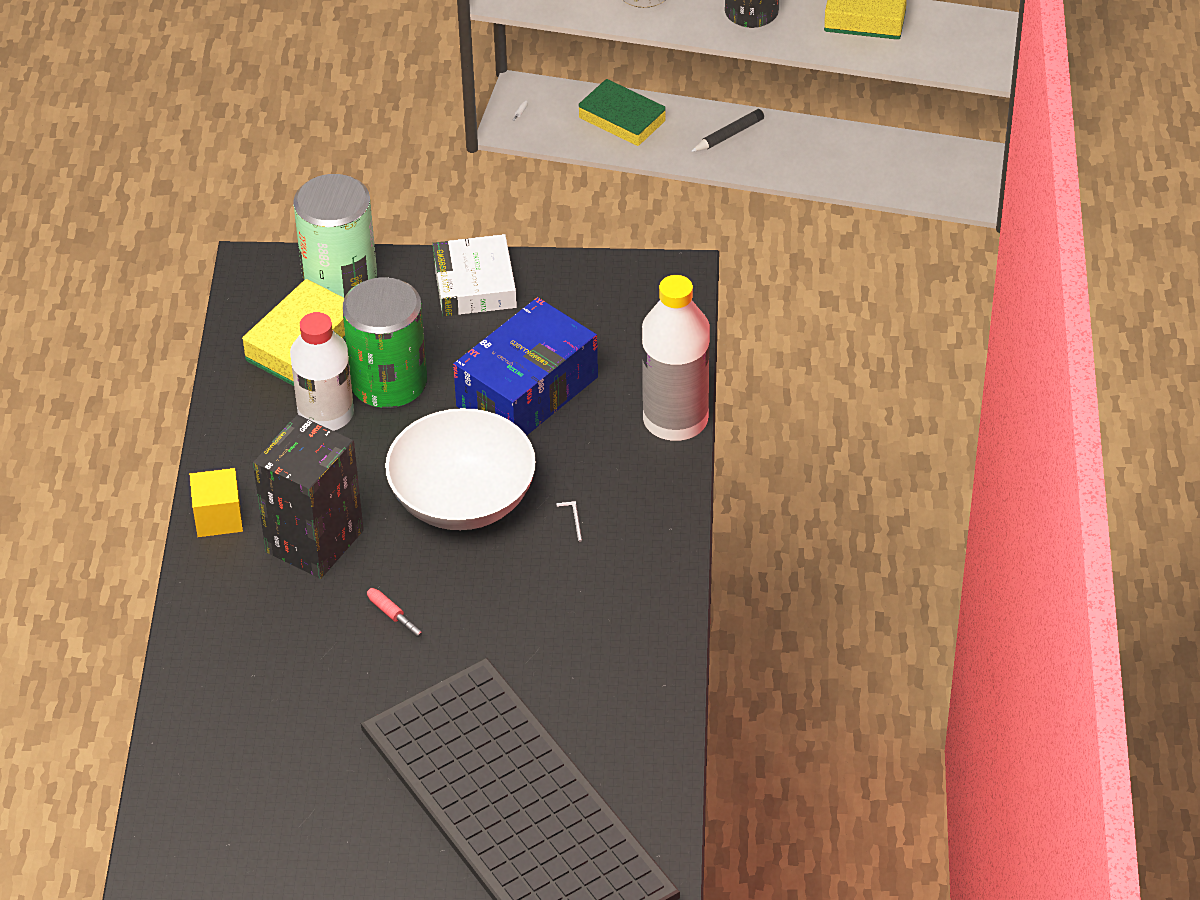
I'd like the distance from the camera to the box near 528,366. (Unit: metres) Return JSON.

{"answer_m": 2.98}

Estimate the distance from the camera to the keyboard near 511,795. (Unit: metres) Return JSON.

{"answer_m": 2.70}

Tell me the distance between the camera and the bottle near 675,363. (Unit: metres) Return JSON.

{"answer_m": 2.92}

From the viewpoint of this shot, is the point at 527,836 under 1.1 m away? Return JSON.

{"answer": false}

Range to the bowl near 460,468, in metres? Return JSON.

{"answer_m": 2.97}

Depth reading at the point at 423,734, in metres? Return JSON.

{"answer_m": 2.75}

